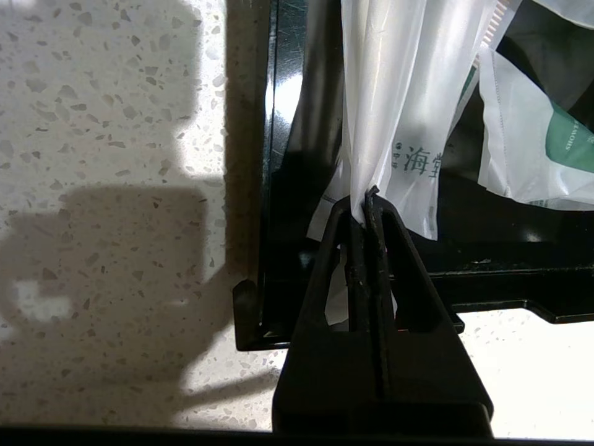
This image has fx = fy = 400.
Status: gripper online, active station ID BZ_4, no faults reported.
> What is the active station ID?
The active station ID is BZ_4.
> How far off is the long thin sachet at (390, 105) from whoever took this picture? (in cm)
Around 12.5 cm.
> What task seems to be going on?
Handling white packets at a black tray.
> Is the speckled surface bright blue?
No, it's whitish.
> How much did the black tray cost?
I can't tell its price from a photo.
